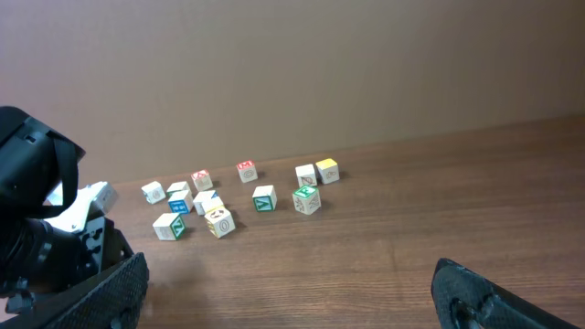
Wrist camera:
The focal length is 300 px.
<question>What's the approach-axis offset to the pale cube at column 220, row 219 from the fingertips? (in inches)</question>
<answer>10.9 inches</answer>
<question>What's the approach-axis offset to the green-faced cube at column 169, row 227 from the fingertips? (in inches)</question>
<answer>11.1 inches</answer>
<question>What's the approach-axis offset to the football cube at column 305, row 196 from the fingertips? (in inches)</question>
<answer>11.9 inches</answer>
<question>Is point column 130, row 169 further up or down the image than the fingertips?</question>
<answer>up</answer>
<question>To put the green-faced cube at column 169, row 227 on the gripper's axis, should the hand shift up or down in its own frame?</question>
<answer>down</answer>
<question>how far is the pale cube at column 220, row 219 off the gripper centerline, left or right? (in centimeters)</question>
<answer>left 9.9 centimeters</answer>
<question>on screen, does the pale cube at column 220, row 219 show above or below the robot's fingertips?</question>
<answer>above</answer>
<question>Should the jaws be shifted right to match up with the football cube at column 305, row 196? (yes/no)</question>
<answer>yes</answer>
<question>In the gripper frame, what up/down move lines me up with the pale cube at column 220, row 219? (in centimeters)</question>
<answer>down 17.5 centimeters</answer>
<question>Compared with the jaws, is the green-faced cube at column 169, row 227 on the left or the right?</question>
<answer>left</answer>
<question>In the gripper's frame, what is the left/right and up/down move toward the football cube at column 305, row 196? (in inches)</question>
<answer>right 0.8 inches, then down 5.9 inches</answer>
